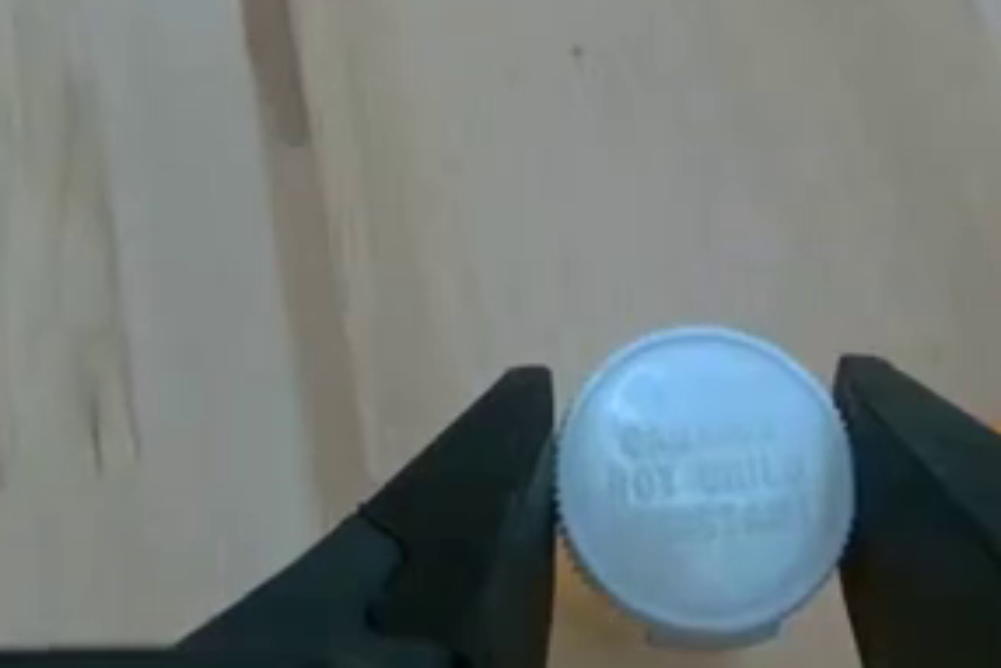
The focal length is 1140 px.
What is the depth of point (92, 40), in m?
0.335
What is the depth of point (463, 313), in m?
0.163
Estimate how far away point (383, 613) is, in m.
0.062
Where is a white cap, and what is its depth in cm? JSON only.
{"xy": [705, 491], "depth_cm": 9.5}
